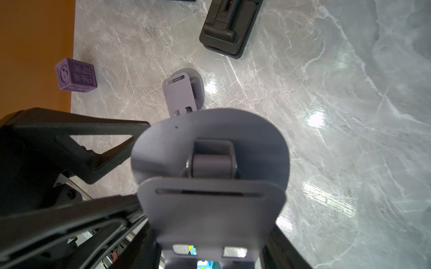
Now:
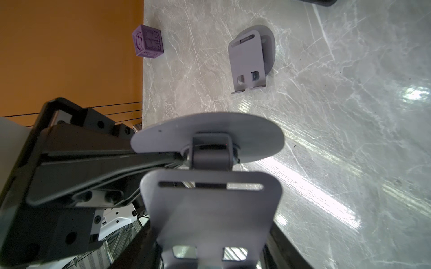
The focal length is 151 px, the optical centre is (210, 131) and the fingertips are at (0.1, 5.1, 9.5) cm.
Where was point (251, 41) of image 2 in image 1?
[182, 81]
